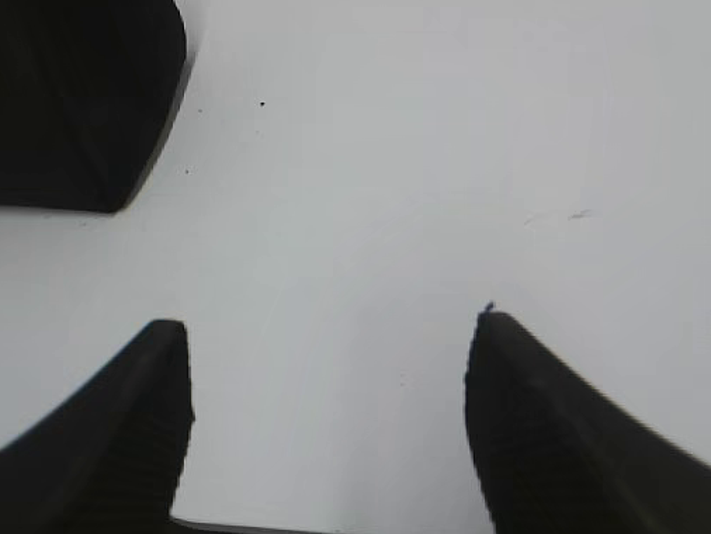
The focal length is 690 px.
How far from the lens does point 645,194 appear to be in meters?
0.423

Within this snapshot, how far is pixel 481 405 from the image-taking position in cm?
11.3

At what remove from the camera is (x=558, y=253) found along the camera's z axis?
403 millimetres

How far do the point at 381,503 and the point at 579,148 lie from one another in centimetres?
25.4

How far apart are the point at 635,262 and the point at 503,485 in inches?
12.82

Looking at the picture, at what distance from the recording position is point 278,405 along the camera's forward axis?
1.185ft

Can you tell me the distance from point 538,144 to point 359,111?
0.122 meters

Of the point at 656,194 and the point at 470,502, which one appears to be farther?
the point at 656,194

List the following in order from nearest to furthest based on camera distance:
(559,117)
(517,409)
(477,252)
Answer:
(517,409) → (477,252) → (559,117)

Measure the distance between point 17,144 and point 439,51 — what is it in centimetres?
29.1

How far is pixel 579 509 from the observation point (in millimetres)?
77

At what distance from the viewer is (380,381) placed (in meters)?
0.366

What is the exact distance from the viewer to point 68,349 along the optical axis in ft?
1.258

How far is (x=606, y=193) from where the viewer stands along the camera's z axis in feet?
1.393

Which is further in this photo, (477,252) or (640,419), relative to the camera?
(477,252)

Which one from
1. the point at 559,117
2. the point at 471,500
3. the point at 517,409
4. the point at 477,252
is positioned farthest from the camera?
the point at 559,117

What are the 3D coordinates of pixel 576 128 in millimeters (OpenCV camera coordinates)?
(145, -91, 453)

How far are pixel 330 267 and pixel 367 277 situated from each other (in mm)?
23

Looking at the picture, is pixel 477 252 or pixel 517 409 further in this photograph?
pixel 477 252

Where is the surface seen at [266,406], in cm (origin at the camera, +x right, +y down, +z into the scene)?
(-4.6, 7.2, 36.1)

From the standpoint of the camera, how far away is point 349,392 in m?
0.363

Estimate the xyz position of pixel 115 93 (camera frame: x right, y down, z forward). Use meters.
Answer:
(-0.143, -0.103, 0.403)

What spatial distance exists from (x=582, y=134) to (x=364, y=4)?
0.659 ft
